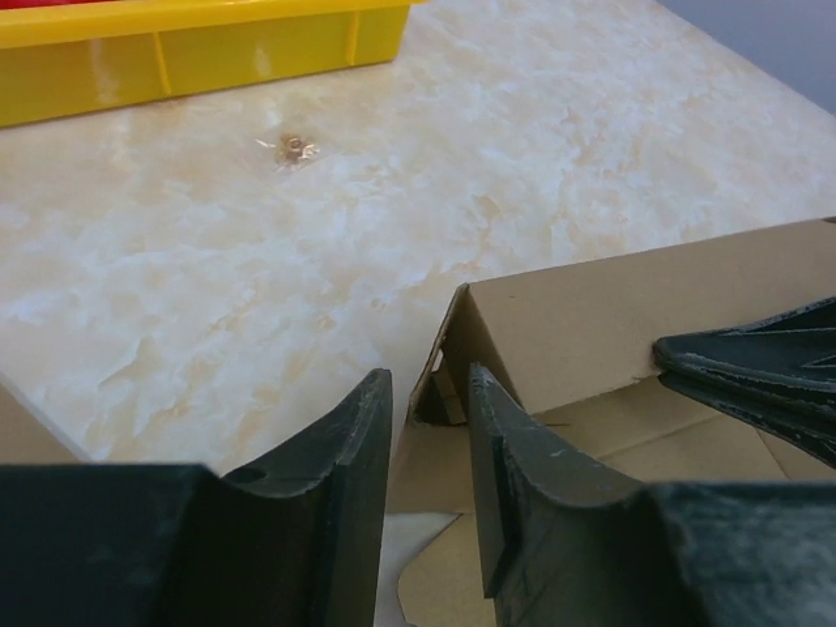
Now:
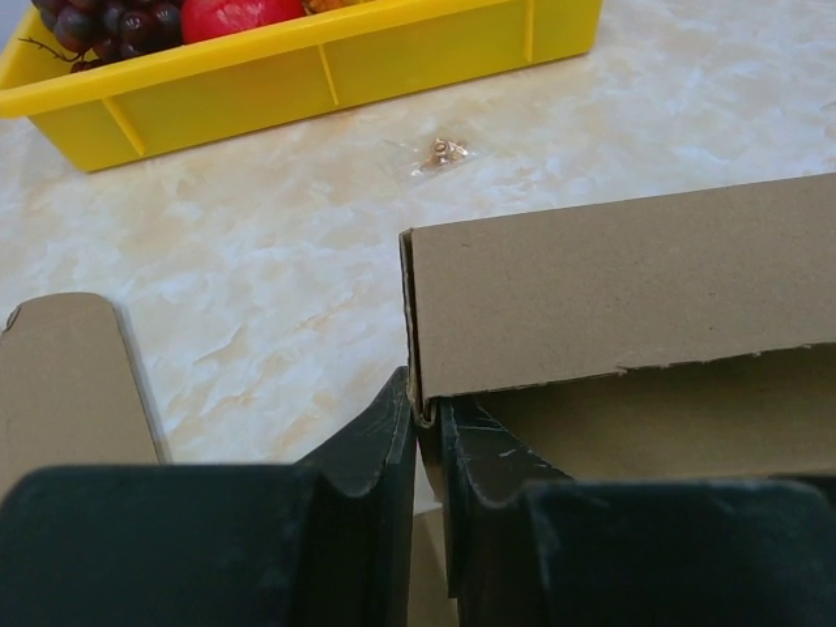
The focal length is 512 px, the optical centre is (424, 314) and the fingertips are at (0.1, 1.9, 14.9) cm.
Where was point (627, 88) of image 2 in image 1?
[432, 95]
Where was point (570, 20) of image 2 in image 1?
[384, 33]
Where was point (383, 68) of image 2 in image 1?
[217, 60]
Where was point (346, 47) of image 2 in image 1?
[182, 37]
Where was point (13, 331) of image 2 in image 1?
out of view
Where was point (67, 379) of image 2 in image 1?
out of view
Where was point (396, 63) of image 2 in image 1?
[230, 56]
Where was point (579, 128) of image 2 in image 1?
[405, 130]
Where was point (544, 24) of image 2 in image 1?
[364, 34]
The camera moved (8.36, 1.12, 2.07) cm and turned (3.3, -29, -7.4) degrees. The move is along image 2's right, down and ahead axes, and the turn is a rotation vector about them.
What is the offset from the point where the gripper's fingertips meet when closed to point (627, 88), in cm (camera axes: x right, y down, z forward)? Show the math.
Match in image 1: (432, 95)
Lens distortion: small
Corrected for the turn = (432, 95) rotated by (-3.3, 29, 7.4) degrees = (747, 118)
Shift in x = 747 − 627 = 120 px
Pixels from centre = 747 − 424 = 323 px
Depth = (focal length × move right − pixels from centre × move ahead) ÷ shift = (512 × 8.36 − 323 × 2.07) ÷ 120 = (4280.32 − 668.61) ÷ 120 = 3611.71 ÷ 120 = 30.1 cm
Right of the camera ≈ 12.1 cm
Down from the camera ≈ -13.5 cm
Offset = (right, down, depth) − fingertips = (12.1, -13.5, 30.1) − (0.1, 1.9, 14.9) = (12.0, -15.4, 15.2) cm
Between the fingers? no
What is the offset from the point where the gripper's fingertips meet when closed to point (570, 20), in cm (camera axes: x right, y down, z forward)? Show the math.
Match in image 1: (384, 33)
Lens distortion: small
Corrected for the turn = (384, 33) rotated by (-3.3, 29, 7.4) degrees = (694, 56)
Shift in x = 694 − 570 = 124 px
Pixels from centre = 694 − 424 = 270 px
Depth = (focal length × move right − pixels from centre × move ahead) ÷ shift = (512 × 8.36 − 270 × 2.07) ÷ 124 = (4280.32 − 558.9) ÷ 124 = 3721.42 ÷ 124 = 30.0 cm
Right of the camera ≈ 8.6 cm
Down from the camera ≈ -17.5 cm
Offset = (right, down, depth) − fingertips = (8.6, -17.5, 30.0) − (0.1, 1.9, 14.9) = (8.5, -19.4, 15.1) cm
Between the fingers? no
